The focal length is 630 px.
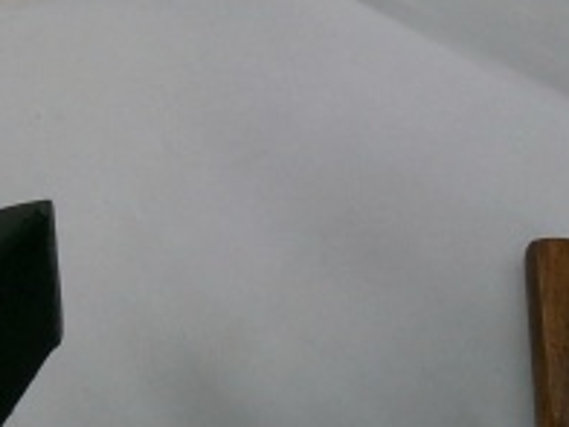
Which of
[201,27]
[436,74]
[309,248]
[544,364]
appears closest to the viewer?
[544,364]

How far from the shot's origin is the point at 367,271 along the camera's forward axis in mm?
150

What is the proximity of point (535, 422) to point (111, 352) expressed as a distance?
0.297 feet

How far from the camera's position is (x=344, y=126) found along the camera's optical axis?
0.178m

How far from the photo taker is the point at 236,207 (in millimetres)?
165

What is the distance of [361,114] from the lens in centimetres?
18.0

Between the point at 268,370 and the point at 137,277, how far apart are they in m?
0.041

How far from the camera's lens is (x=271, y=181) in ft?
0.554

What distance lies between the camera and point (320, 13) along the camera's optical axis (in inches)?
8.23

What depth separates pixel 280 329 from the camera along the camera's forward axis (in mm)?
144

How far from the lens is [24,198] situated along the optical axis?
0.175 m

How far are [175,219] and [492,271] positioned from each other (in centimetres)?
7.9

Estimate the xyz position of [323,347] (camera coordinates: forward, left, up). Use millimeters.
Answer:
(140, -9, -29)

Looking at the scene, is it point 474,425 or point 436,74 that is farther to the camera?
point 436,74

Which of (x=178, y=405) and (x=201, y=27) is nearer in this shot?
(x=178, y=405)

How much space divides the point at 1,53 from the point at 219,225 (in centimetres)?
11.3

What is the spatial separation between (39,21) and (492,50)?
6.19 inches

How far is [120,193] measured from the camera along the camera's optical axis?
17.2 cm

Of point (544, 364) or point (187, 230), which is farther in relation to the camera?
point (187, 230)

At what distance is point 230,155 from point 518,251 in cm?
7.9

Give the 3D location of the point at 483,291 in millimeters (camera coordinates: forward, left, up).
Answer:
(143, -45, -18)

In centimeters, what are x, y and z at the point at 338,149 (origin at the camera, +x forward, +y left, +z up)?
(17.3, -1.5, 1.8)

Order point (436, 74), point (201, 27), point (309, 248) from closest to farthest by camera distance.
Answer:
1. point (309, 248)
2. point (436, 74)
3. point (201, 27)
